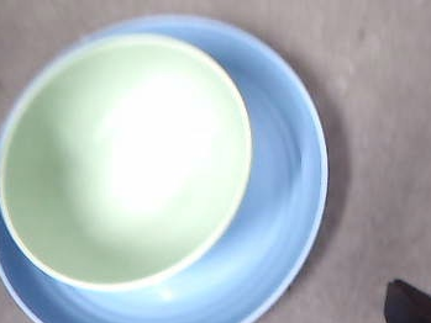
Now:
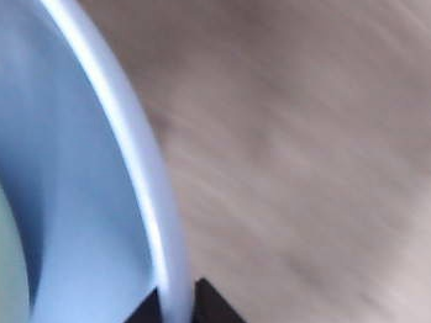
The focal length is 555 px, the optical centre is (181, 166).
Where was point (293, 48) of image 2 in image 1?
[261, 29]
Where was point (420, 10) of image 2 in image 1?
[323, 10]
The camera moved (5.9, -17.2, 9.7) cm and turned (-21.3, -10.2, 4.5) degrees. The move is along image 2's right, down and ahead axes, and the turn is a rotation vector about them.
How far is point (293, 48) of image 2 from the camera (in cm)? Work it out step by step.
Match in image 1: (261, 29)
Lens distortion: small
With the camera's turn undone = (261, 29) rotated by (21.3, 10.2, -4.5) degrees = (370, -252)
Disparity in y = -252 - 48 = -300 px
Pixels from centre = -252 - 166 = -418 px
Depth = (focal length * move down - pixels from centre * move ahead) / disparity = (555 * (-17.2) - (-418) * 9.7) / (-300) = (-9546 - (-4054.6)) / (-300) = -5491.4 / (-300) = 18.3 cm
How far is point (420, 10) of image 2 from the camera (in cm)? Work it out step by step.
Match in image 1: (323, 10)
Lens distortion: small
With the camera's turn undone = (323, 10) rotated by (21.3, 10.2, -4.5) degrees = (455, -296)
Disparity in y = -296 - 10 = -306 px
Pixels from centre = -296 - 166 = -462 px
Depth = (focal length * move down - pixels from centre * move ahead) / disparity = (555 * (-17.2) - (-462) * 9.7) / (-306) = (-9546 - (-4481.4)) / (-306) = -5064.6 / (-306) = 16.6 cm
